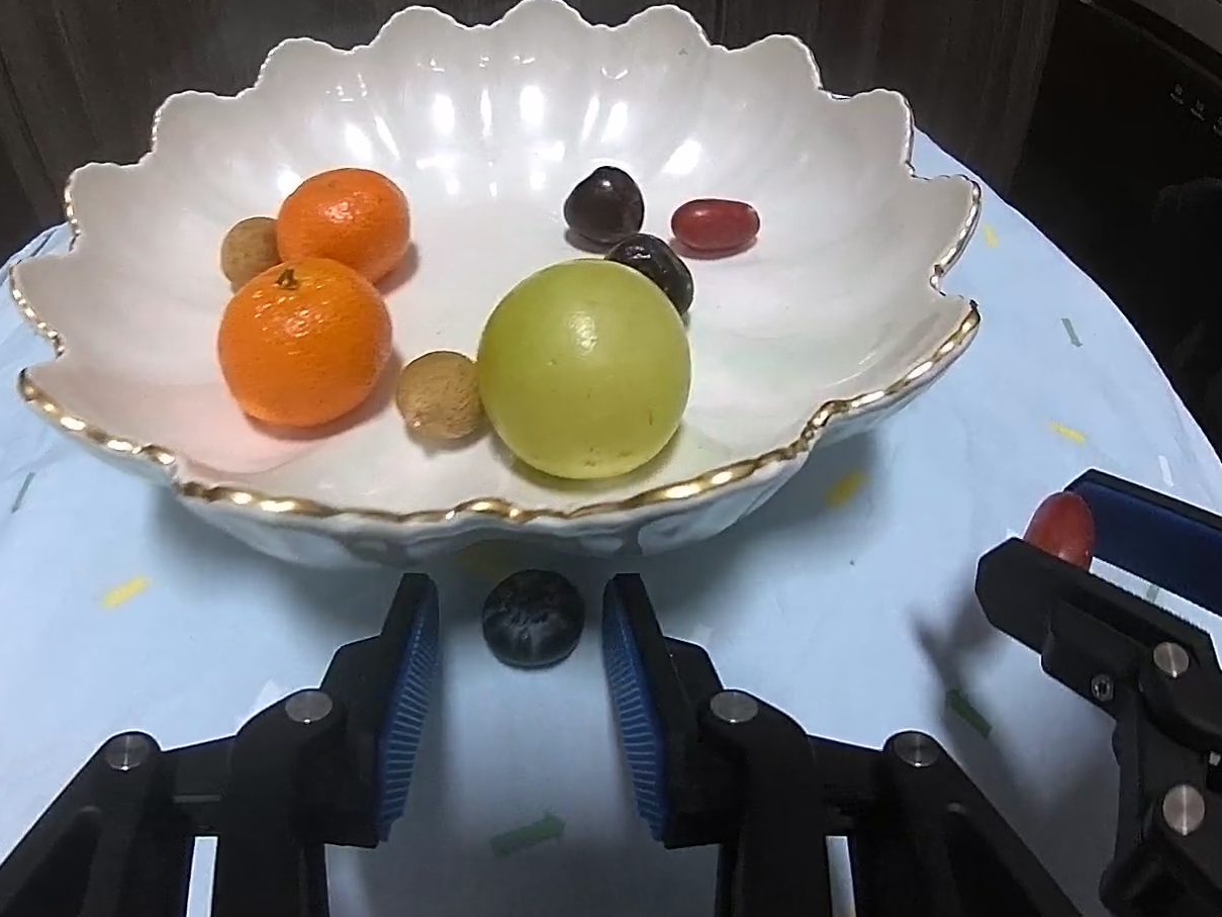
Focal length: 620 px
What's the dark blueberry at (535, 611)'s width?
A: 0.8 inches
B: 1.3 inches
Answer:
A
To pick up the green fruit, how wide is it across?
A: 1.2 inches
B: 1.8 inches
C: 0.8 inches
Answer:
B
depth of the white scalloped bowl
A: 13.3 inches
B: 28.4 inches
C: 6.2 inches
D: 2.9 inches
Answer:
C
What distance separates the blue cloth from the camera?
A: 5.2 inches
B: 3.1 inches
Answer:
A
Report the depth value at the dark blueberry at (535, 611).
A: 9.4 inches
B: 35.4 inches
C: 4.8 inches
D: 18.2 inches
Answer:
C
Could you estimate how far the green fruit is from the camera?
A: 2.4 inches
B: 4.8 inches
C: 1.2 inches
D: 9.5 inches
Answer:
B
